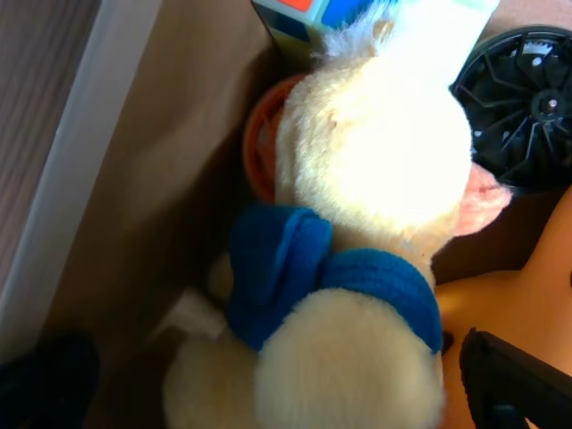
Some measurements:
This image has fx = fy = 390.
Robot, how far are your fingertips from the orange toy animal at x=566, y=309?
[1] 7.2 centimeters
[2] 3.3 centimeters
[1] 7.2 centimeters
